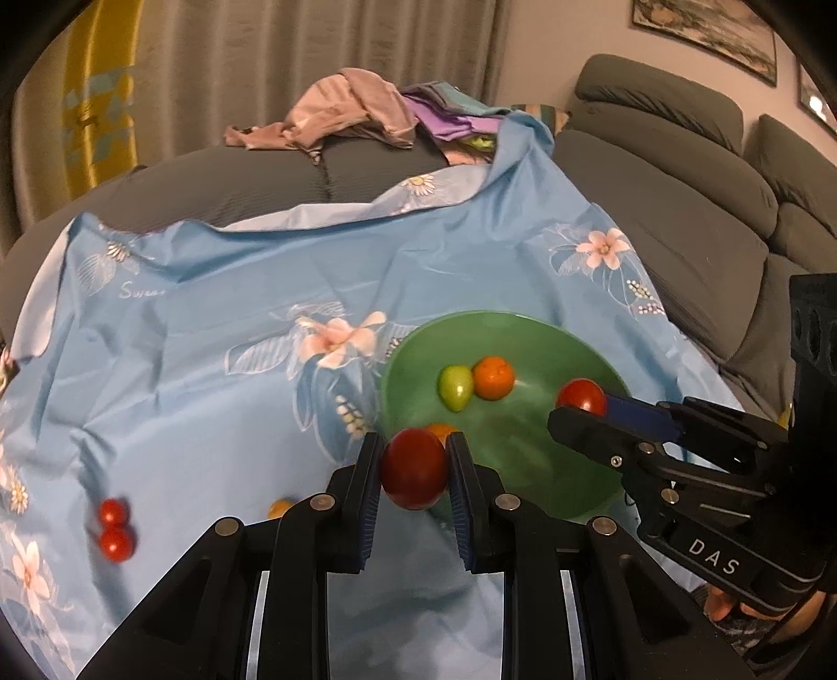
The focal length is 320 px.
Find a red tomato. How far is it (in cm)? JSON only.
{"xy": [413, 468], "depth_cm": 10.1}
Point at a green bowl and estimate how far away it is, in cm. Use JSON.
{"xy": [550, 471], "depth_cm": 25.5}
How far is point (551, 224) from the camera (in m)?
0.612
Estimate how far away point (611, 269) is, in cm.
52.2
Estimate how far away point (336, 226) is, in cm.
53.5
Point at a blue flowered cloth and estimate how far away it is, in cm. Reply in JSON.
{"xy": [208, 366], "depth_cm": 27.1}
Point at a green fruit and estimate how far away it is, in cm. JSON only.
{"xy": [455, 387], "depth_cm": 29.0}
